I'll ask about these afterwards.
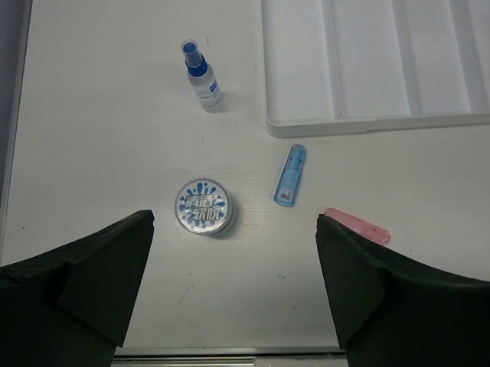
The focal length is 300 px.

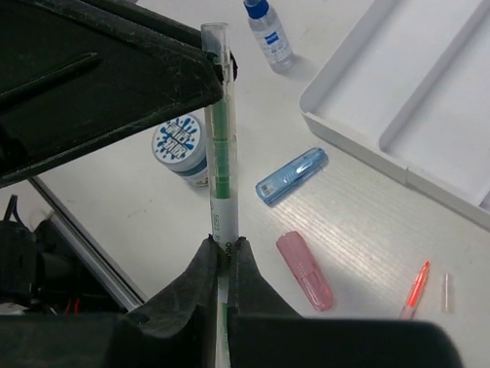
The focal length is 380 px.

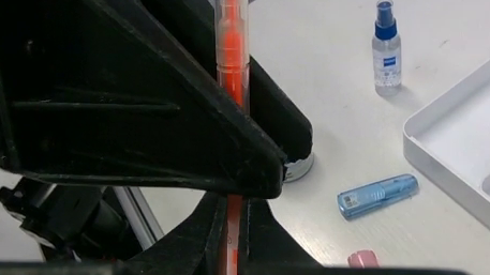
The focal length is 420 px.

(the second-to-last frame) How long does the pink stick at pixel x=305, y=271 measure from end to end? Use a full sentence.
Measured end to end, the pink stick at pixel x=305, y=271 is approximately 8.5 cm.

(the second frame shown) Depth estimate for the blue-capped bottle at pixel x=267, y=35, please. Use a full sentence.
From where the picture was taken, the blue-capped bottle at pixel x=267, y=35 is about 41.1 cm away.

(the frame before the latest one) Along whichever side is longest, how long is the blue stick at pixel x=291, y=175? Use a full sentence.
Tip to tip, the blue stick at pixel x=291, y=175 measures about 8.5 cm.

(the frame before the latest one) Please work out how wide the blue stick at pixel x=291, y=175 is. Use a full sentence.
Edge to edge, the blue stick at pixel x=291, y=175 spans 2.8 cm.

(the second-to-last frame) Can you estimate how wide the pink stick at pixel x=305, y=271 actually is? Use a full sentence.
The width across the pink stick at pixel x=305, y=271 works out to 2.6 cm.

